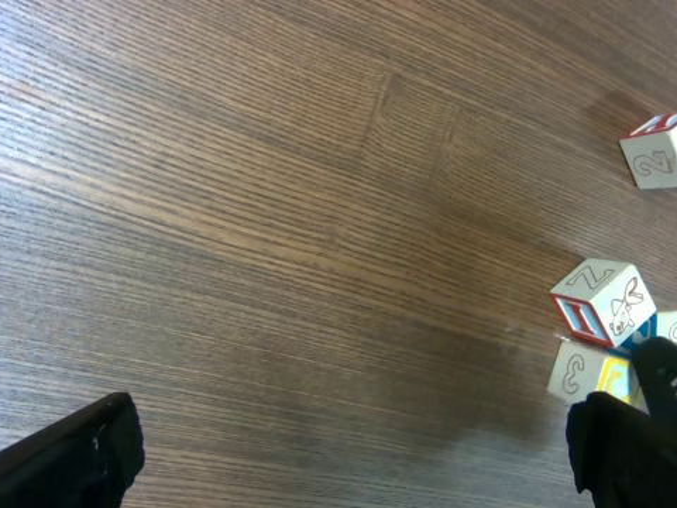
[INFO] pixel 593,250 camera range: 9 inches.
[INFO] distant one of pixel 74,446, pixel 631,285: Pixel 631,285.
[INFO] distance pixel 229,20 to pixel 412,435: 8 inches.
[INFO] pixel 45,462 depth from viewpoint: 3 inches.
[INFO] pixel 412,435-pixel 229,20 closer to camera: Pixel 229,20.
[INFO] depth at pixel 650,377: 8 inches.
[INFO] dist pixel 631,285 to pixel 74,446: 9 inches.
